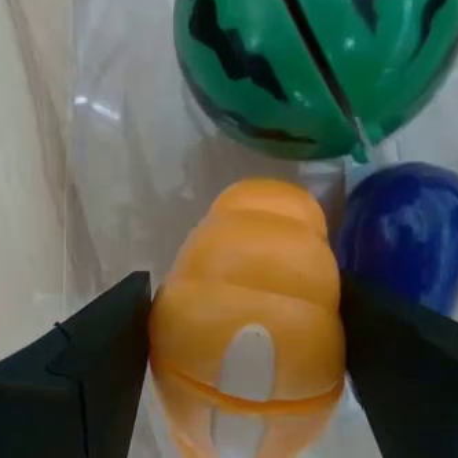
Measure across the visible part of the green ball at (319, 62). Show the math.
Actual size ≈ 5.3 cm
Opposite edges: (178, 62), (453, 62)
Size in pixels = 453 - 178 = 275 px
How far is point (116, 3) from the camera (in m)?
0.137
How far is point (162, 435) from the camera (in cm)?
15.2
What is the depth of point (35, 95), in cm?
14.3
